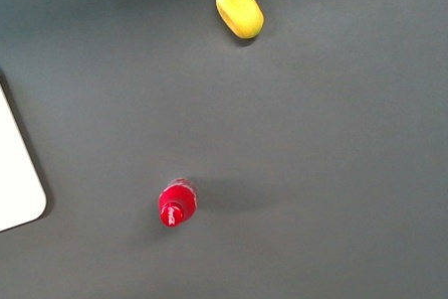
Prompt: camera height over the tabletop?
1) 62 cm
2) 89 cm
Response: 1) 62 cm

